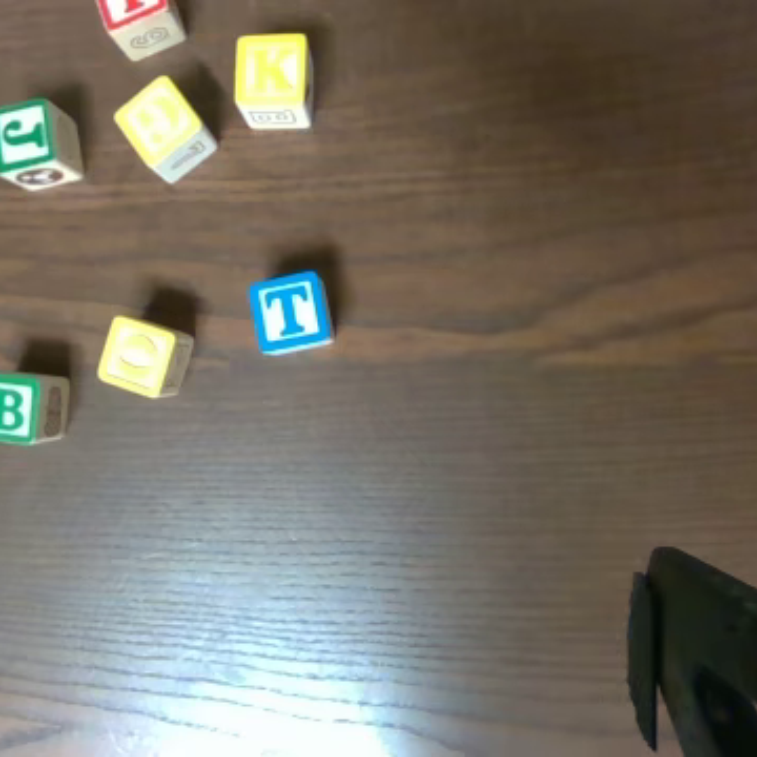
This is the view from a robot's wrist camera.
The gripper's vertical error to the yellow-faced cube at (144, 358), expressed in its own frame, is 4.6 centimetres down.
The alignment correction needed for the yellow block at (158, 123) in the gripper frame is 5.9 centimetres to the left and 4.8 centimetres up.
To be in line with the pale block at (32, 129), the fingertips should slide 11.7 centimetres to the left.
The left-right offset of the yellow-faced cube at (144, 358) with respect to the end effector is 6.5 centimetres to the left.
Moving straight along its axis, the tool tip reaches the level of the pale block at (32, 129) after 25.1 centimetres.
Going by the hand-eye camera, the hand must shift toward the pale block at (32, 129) up.
